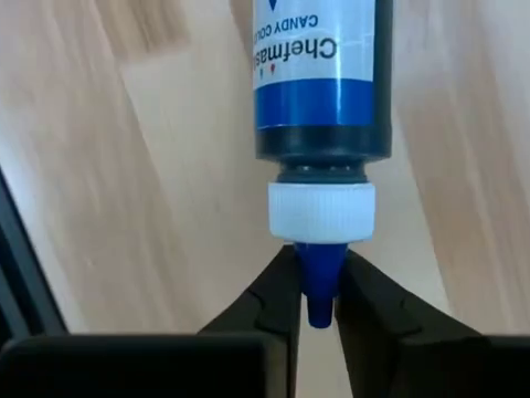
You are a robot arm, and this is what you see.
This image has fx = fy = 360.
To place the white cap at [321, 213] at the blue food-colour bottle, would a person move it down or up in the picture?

up

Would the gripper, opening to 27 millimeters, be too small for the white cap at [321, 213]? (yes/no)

no

